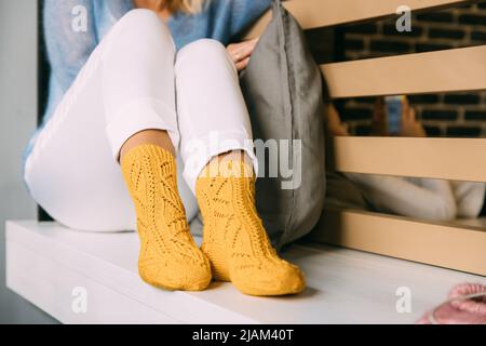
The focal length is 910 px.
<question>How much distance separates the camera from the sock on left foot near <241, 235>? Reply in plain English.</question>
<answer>It's about 1.41 m away.</answer>
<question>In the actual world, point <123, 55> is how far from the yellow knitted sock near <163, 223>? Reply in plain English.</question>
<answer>Best guess: 0.33 m.</answer>
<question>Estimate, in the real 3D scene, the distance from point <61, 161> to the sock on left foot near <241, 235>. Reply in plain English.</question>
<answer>Around 0.55 m.</answer>
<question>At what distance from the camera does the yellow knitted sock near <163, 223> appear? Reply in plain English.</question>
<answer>Depth: 1.44 m.</answer>
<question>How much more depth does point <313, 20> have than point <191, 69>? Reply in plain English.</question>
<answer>Just about 0.25 m.</answer>
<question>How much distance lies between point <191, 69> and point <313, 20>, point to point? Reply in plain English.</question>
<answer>Roughly 0.36 m in a straight line.</answer>
